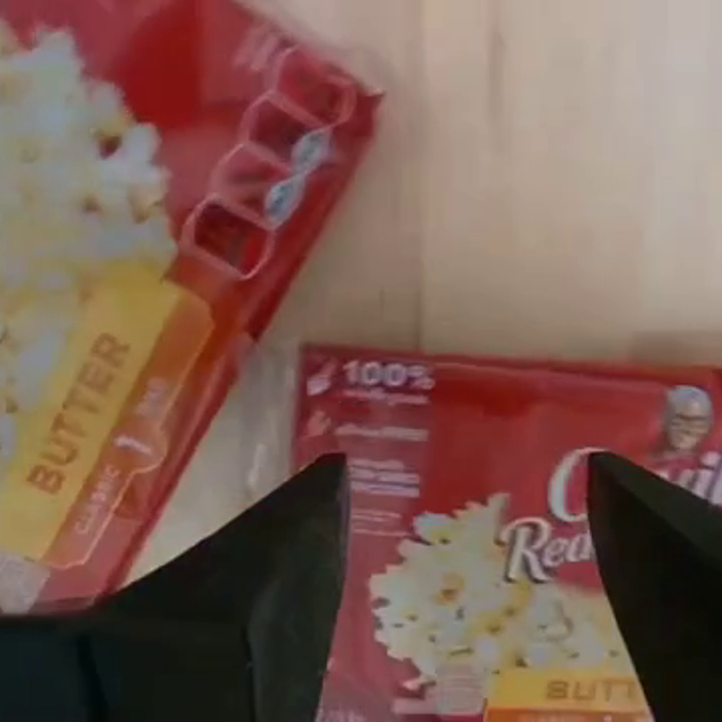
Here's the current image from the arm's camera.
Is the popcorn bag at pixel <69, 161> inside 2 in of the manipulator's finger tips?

No.

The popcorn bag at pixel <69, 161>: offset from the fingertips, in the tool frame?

Left: 2.5 in; up: 2.0 in; forward: 0.4 in.

